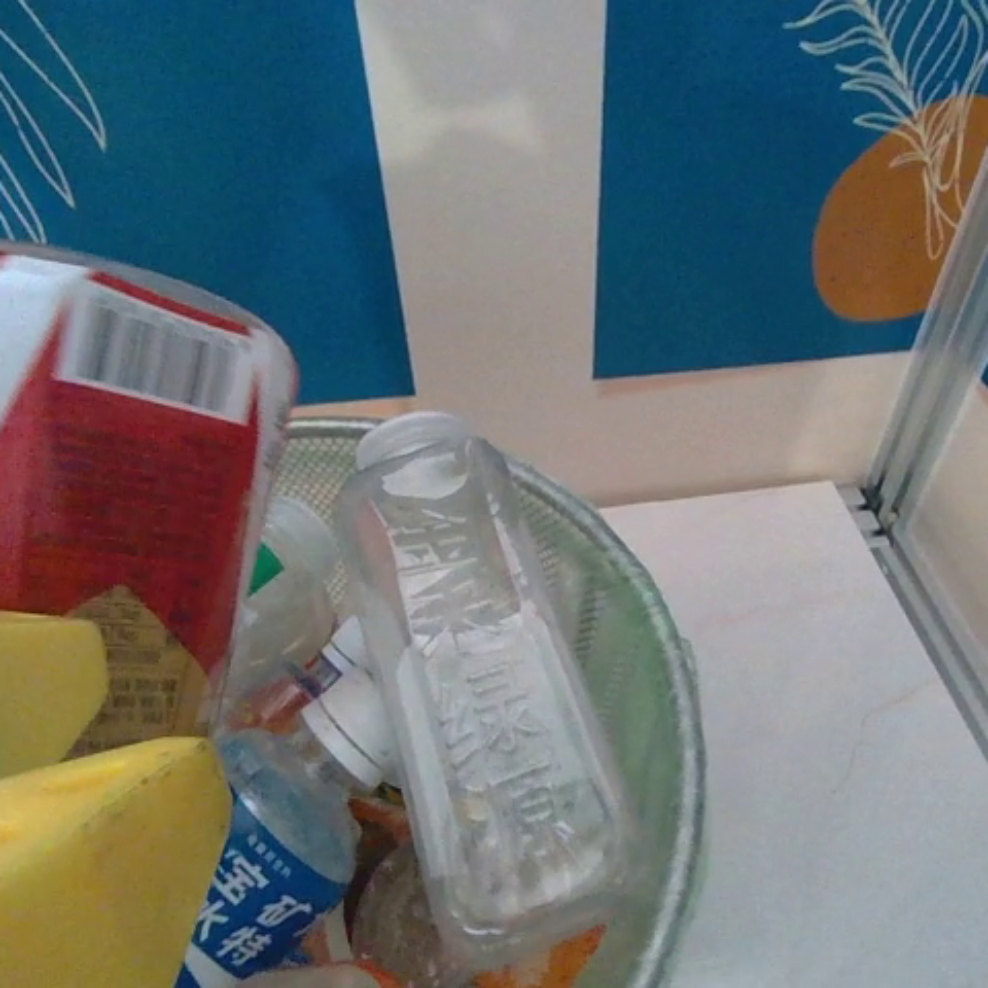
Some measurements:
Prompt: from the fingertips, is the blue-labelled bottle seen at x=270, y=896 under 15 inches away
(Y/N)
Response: Y.

